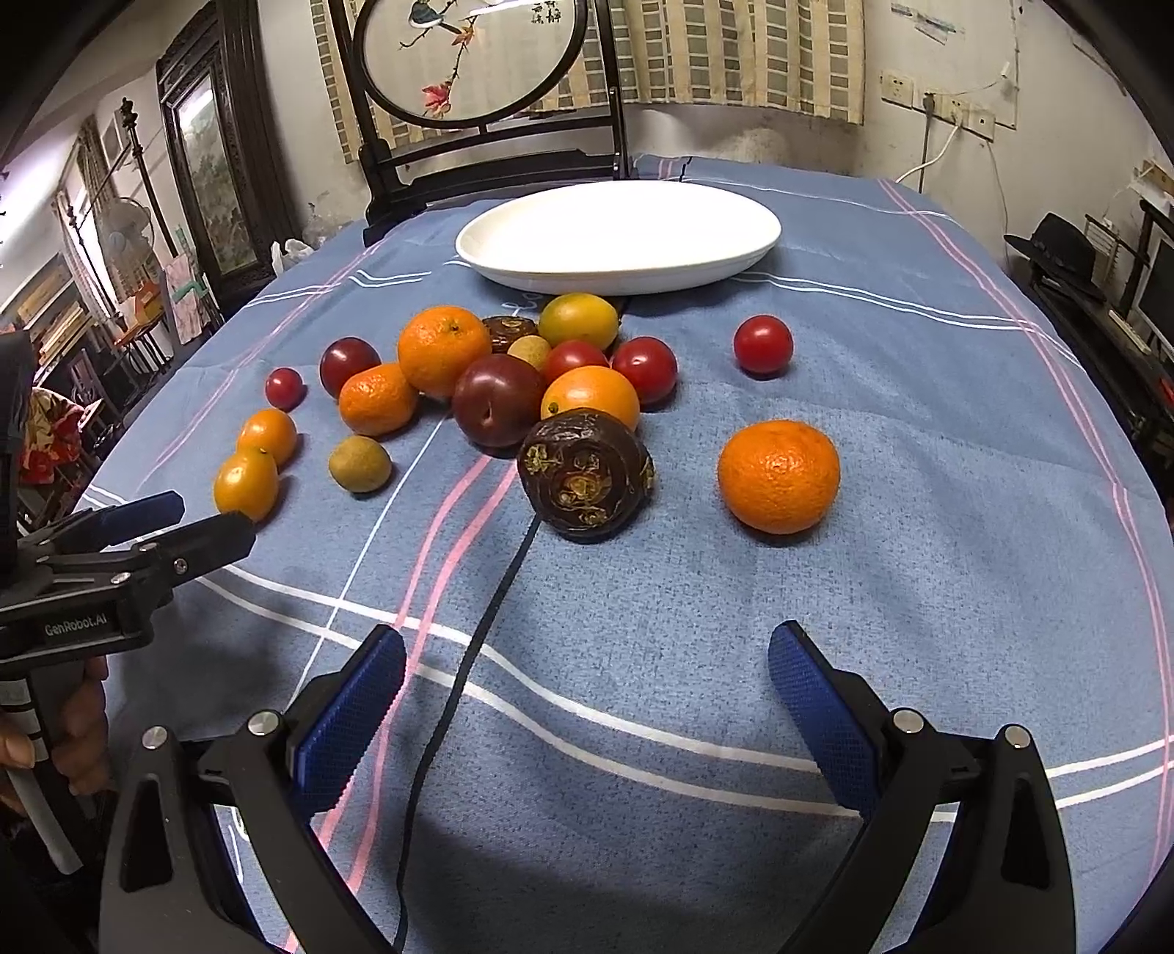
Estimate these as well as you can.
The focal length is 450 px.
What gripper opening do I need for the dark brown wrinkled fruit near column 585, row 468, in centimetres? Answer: 4.6 centimetres.
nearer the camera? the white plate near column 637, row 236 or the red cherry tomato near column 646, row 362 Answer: The red cherry tomato.
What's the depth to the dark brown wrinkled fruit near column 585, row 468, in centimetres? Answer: 14.8 centimetres.
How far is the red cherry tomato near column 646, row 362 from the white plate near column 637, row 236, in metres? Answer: 0.221 metres.
